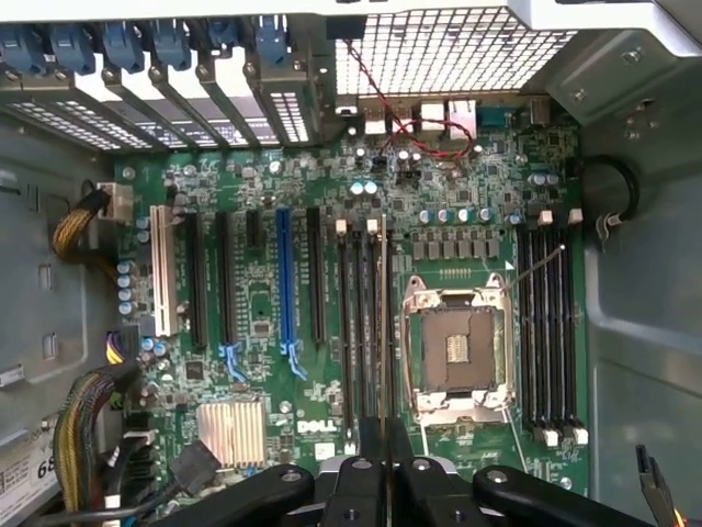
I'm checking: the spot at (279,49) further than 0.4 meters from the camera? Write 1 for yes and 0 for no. 0
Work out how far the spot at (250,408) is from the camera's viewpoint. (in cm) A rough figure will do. Estimated at 29 centimeters.
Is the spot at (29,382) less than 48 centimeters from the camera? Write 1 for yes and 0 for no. 1
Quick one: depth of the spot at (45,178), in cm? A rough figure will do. I'd estimate 24 centimeters.
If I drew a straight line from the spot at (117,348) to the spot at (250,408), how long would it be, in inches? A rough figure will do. It comes to 4 inches.
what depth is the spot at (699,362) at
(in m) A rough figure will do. That's 0.21 meters.
